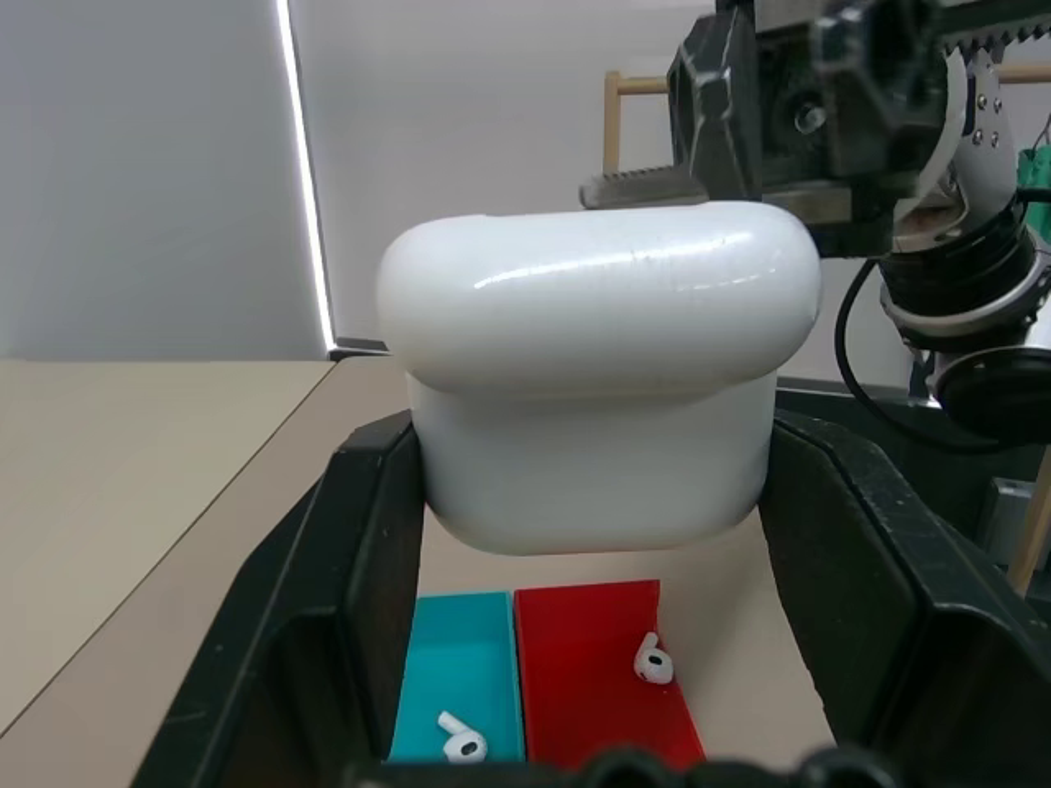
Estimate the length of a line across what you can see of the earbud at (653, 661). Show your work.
Physical size ≈ 2.2 cm
Endpoints: (653, 632), (653, 682)
Size in the image = 682 - 632 = 50 px
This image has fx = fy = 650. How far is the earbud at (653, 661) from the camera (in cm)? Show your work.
Depth = focal length * physical size / size in the image = 650 * 2.2 / 50 = 28.6 cm
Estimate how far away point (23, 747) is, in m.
0.287
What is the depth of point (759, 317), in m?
0.071
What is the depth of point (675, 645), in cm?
32.0
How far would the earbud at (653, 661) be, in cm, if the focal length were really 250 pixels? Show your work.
Depth = focal length * physical size / size in the image = 250 * 2.2 / 50 = 11.0 cm
